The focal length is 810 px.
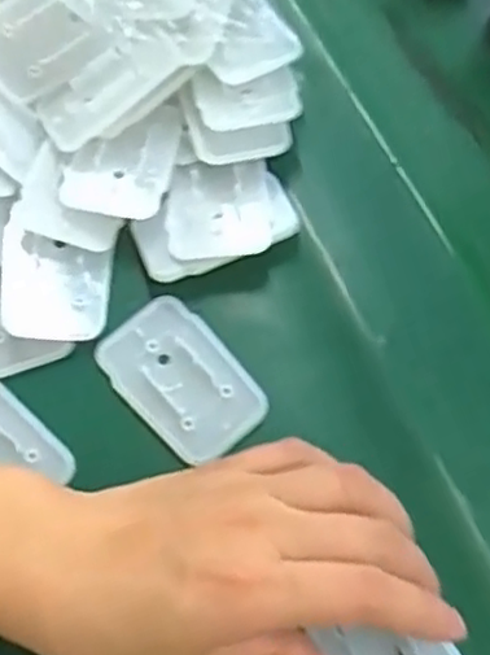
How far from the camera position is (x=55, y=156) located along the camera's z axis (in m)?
0.356

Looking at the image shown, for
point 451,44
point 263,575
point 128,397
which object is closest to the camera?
point 263,575

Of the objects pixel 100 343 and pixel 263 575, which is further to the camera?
pixel 100 343

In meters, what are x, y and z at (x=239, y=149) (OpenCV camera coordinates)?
(-0.003, -0.077, 0.351)

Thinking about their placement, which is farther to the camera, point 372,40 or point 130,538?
point 372,40

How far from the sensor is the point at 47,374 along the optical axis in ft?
1.117

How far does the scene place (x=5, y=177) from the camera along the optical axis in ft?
1.154

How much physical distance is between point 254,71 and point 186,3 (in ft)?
0.139

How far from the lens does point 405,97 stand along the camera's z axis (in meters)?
0.399

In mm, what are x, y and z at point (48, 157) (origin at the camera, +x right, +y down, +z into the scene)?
(-87, -75, 357)

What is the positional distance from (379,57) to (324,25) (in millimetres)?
33

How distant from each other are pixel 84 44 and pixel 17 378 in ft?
0.497

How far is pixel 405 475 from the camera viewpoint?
320mm

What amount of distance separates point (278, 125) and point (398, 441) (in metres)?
0.142

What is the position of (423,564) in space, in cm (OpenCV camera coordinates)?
(5.9, 7.9, 27.6)

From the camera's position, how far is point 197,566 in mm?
249

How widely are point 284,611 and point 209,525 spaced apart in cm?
3.5

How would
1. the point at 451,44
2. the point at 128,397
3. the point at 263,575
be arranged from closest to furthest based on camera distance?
the point at 263,575
the point at 128,397
the point at 451,44

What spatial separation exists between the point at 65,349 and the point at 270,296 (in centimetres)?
9.1

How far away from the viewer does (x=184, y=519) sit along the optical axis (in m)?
0.266

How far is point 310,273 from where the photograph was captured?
0.350m

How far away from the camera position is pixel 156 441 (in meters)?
0.330

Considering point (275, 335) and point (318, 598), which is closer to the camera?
point (318, 598)
